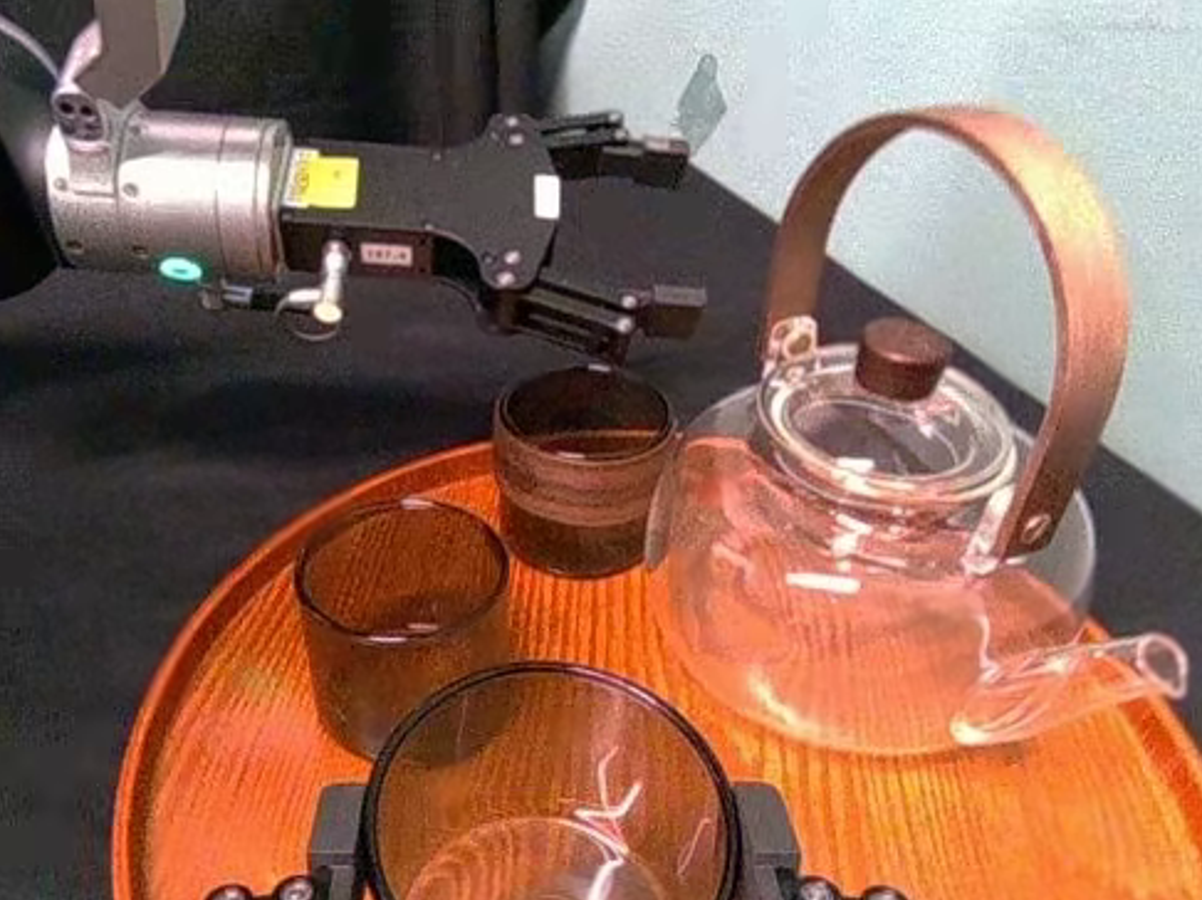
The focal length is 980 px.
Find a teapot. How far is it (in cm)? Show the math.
Location: (874, 552)
Edges: (837, 140), (937, 748)
Apparent size = √((937 - 837)² + (748 - 140)²) = 616 px
Actual size ≈ 18.7 cm
Distance from the camera = focal length × actual size / apparent size = 980 × 18.7 / 616 = 29.8 cm
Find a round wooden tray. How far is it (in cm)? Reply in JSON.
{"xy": [1072, 874], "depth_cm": 28.2}
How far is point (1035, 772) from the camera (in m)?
0.311
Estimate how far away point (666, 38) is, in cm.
81.2
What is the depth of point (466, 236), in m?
0.343
